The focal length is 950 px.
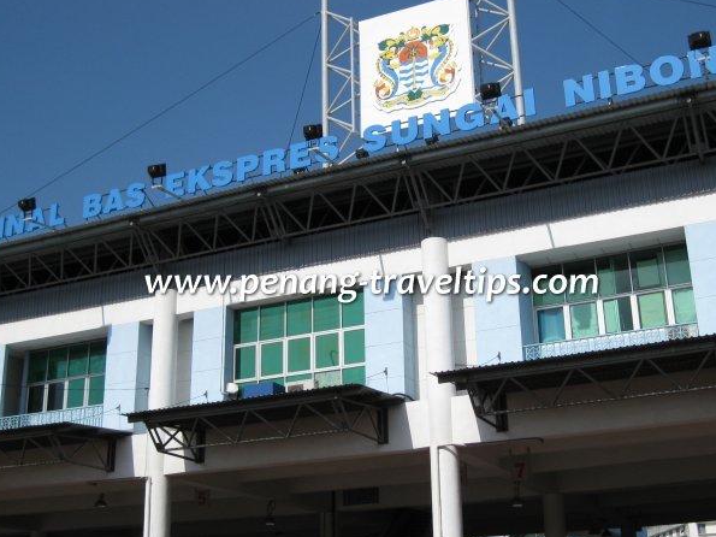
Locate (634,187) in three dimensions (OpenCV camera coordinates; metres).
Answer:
(7.52, -2.21, 25.64)

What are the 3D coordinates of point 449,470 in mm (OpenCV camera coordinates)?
(2397, 5283, 24671)

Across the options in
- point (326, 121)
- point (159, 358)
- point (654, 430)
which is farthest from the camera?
point (326, 121)

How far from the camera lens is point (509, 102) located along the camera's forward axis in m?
26.9

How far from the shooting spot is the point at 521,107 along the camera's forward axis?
36063mm

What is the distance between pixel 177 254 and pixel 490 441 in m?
12.6

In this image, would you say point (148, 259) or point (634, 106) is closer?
point (634, 106)

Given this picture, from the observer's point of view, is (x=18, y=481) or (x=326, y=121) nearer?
(x=18, y=481)

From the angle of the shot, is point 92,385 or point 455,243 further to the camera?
point 92,385

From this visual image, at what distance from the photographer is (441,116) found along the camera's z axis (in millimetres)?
27773

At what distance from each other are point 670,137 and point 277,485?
1617 cm

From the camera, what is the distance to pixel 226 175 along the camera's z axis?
29.8 meters

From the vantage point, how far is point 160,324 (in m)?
30.1

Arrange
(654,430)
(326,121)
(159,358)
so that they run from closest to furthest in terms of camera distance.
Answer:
(654,430)
(159,358)
(326,121)

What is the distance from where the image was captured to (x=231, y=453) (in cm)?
2765

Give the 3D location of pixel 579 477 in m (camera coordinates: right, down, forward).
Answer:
(6.97, 6.57, 29.58)

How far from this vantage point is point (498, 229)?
26891mm

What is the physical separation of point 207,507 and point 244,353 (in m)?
8.91

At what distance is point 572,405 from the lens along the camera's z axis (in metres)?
23.1

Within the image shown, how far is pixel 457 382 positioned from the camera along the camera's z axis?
75.5 ft

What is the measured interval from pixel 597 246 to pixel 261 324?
35.0 ft

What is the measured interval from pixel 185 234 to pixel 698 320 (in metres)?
16.3

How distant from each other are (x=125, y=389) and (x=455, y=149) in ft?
43.2
